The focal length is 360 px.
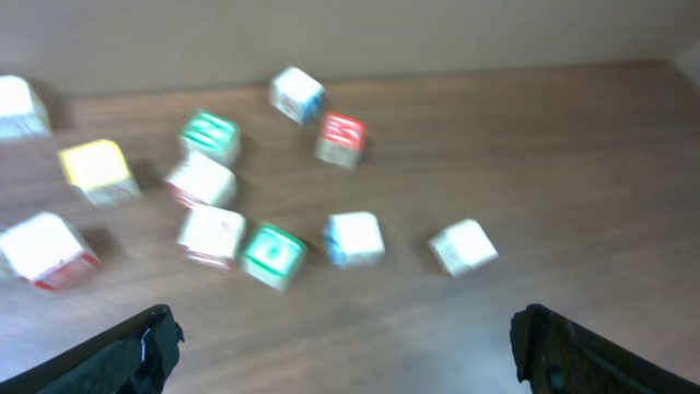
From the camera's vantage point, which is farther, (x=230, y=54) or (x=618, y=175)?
(x=618, y=175)

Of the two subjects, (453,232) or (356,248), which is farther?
(453,232)

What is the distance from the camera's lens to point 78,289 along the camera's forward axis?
22.7cm

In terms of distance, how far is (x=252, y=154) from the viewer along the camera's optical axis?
30.6cm

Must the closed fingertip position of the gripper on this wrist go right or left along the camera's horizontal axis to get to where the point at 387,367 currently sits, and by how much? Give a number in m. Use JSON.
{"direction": "right", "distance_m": 0.027}

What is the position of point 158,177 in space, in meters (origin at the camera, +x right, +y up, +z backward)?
(-0.151, 0.016, -0.276)

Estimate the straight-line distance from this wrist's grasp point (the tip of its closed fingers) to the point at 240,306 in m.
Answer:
0.17

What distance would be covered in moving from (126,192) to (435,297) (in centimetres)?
24.9

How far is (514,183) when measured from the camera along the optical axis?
366mm

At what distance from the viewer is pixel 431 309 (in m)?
0.28

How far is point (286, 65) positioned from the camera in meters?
0.34

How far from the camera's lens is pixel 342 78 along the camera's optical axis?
37.7 cm

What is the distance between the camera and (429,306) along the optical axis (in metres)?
0.28

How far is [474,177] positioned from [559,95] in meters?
0.22

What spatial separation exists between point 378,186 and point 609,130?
1.127ft

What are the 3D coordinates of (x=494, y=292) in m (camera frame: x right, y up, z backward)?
(0.122, -0.080, -0.300)

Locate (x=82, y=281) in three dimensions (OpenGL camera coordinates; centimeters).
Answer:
(-17.6, -5.5, -23.0)

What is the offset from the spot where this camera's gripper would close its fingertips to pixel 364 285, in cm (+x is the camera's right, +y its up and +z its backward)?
(1.2, -3.4, -18.0)

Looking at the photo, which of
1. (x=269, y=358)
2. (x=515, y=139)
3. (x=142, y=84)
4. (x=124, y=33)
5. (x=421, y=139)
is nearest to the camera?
(x=269, y=358)

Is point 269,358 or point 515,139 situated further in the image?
point 515,139

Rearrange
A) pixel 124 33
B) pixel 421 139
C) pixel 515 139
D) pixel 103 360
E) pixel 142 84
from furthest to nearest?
pixel 515 139, pixel 421 139, pixel 142 84, pixel 124 33, pixel 103 360

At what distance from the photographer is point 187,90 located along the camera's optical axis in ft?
1.05

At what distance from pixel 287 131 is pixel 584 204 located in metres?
0.32

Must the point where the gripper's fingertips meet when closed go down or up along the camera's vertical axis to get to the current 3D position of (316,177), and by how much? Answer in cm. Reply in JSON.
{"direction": "up", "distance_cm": 5.1}

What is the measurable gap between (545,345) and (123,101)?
345 millimetres

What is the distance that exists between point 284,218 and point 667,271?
1.282 ft

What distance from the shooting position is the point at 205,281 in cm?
24.8
